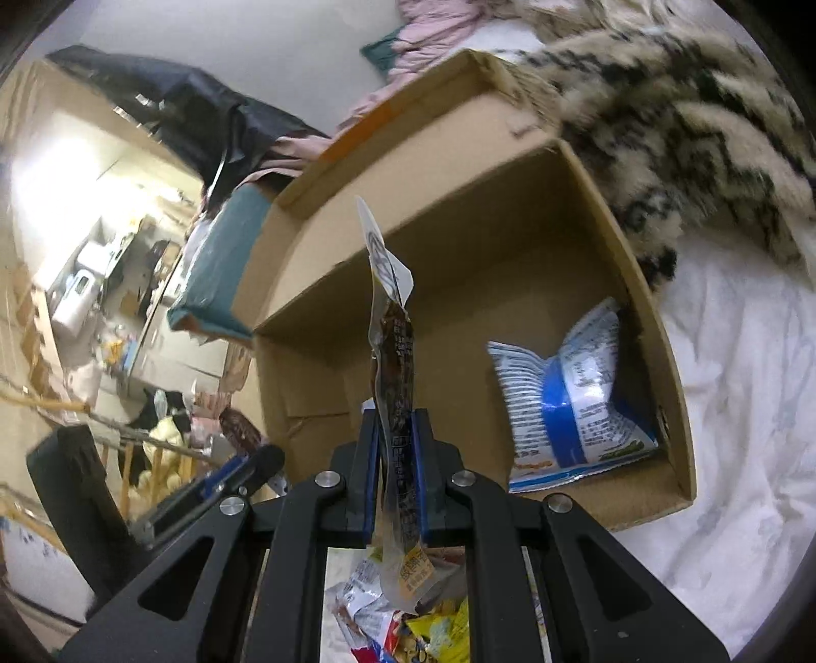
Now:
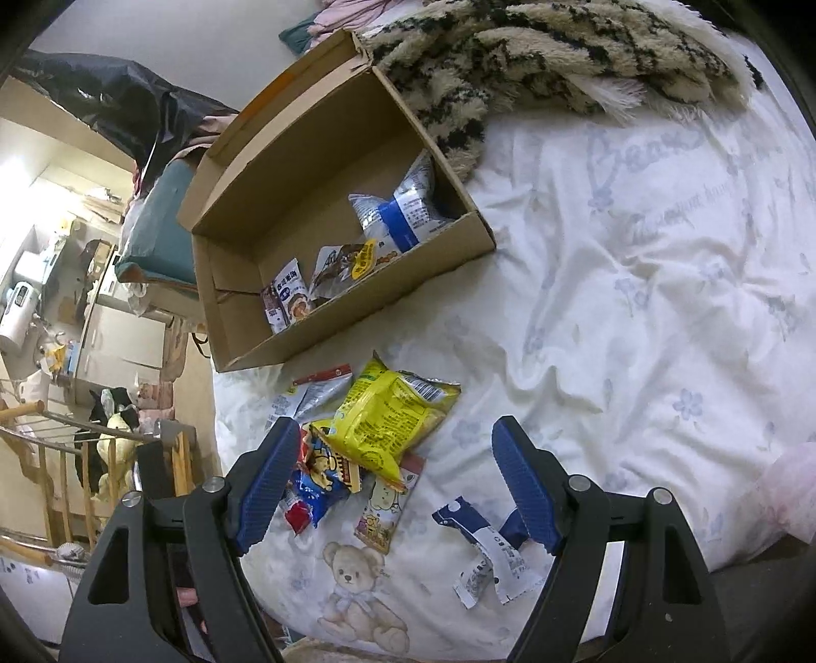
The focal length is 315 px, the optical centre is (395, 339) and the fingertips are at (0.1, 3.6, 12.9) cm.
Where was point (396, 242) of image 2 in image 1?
[555, 453]
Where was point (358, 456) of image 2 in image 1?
out of view
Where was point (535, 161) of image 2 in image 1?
[731, 333]
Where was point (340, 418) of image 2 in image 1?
[447, 645]
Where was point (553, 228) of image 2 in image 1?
[734, 452]
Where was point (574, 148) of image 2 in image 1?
[774, 326]
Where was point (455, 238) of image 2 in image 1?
[642, 486]
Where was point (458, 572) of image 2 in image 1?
out of view
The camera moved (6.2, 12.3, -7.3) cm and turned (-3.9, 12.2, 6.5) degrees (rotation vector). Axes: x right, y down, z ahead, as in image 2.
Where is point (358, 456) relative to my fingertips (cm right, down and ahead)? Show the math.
In image 1: out of view, so can't triangulate
Depth: about 20.6 cm
Right of the camera: about -2.5 cm
Down from the camera: about 8.1 cm
From the fingertips = (right, down, depth) - fingertips = (-2.5, 8.1, 20.6) - (0.1, 3.6, 12.9) = (-2.6, 4.5, 7.7) cm
Between the fingers? no
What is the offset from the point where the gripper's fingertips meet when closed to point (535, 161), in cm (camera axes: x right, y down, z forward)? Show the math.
In image 1: (731, 333)
Lens distortion: too large to triangulate
Depth: about 22.9 cm
Right of the camera: about 12.6 cm
Down from the camera: about -16.0 cm
From the fingertips = (right, down, depth) - fingertips = (12.6, -16.0, 22.9) - (0.1, 3.6, 12.9) = (12.5, -19.6, 10.0) cm
Between the fingers? no
